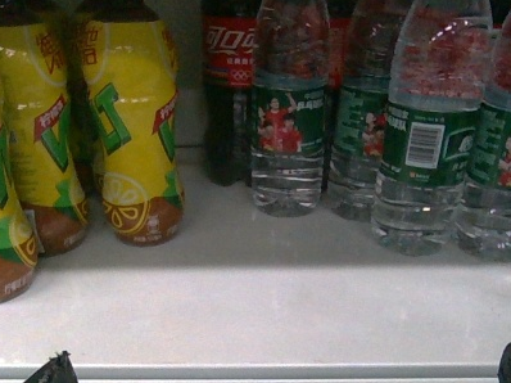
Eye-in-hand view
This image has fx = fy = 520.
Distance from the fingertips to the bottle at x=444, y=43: 0.310 meters.
